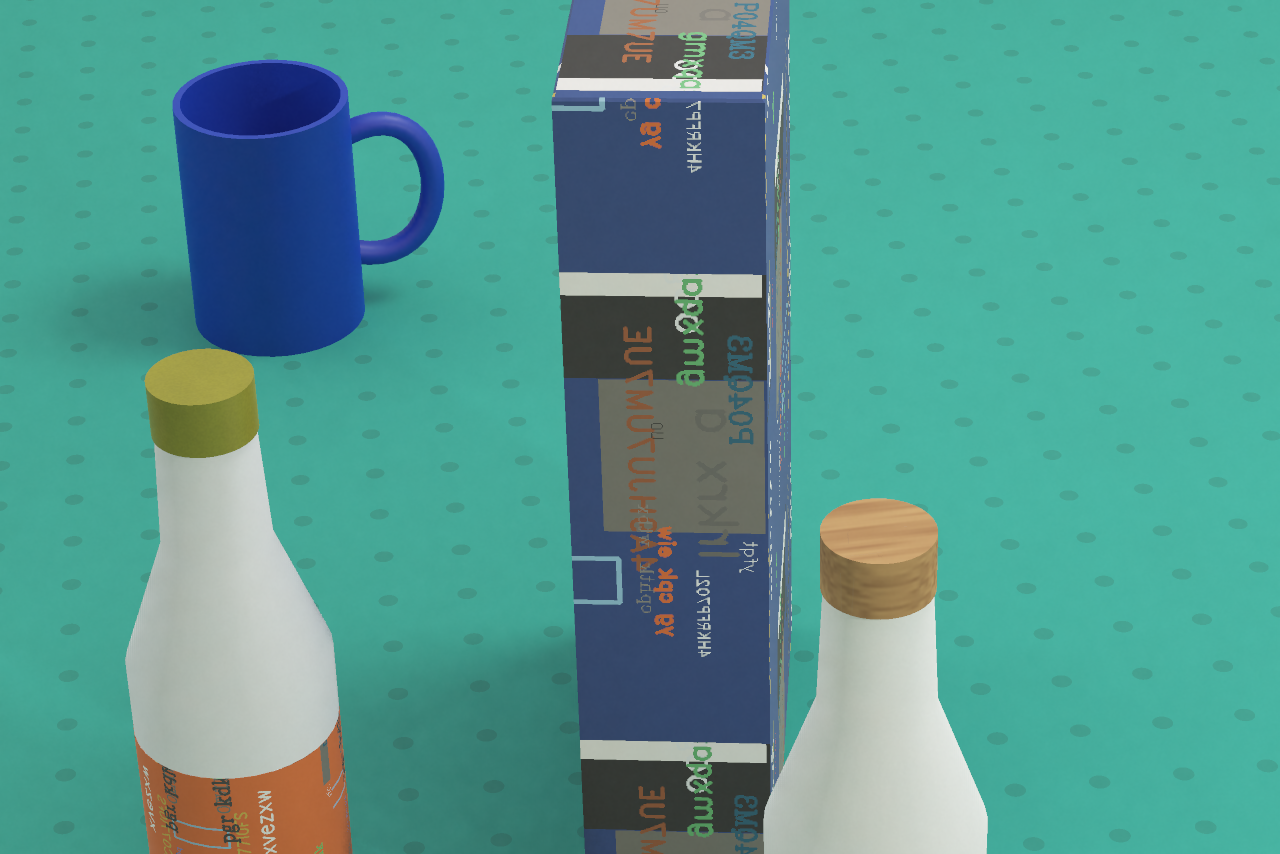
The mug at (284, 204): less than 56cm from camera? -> no
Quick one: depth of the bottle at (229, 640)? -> Roughly 98cm from the viewpoint.
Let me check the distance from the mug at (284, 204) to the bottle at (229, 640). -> About 43cm, straight-line.
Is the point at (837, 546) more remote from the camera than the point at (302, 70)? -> no
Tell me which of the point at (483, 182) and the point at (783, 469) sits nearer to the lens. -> The point at (783, 469).
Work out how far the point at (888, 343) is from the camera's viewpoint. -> 141cm.
